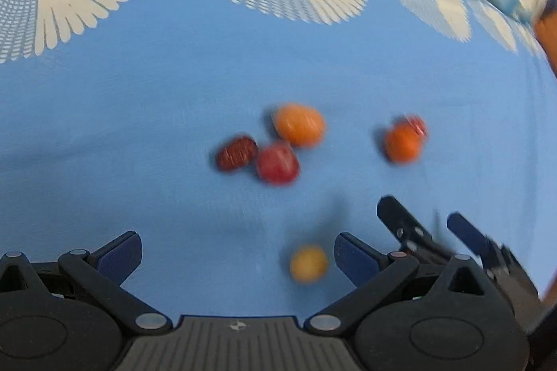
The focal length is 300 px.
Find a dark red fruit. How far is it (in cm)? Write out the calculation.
Location: (239, 154)
Edge pixels: (220, 169), (254, 141)
Size in pixels = √((254 − 220)² + (169 − 141)²) = 44 px
Physical size ≈ 3.3 cm
Depth = focal length × physical size ÷ size in pixels = 300 × 3.3 ÷ 44 = 22.5 cm
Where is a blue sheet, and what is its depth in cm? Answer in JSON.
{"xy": [85, 140], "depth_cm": 20.4}
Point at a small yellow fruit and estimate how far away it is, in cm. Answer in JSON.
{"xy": [309, 262], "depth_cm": 19.2}
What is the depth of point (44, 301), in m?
0.058
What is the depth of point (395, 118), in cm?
27.3
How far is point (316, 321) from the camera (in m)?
0.060
